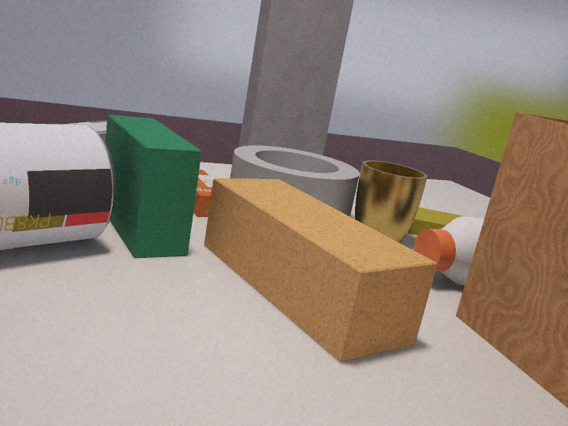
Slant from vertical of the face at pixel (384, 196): 2 deg
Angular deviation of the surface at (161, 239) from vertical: 0 deg
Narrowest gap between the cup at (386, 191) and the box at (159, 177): 0.153 m
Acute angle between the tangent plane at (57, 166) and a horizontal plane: 58 deg
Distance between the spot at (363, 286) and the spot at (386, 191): 0.187 m
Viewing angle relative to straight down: 73 deg
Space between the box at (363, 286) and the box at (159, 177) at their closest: 0.018 m
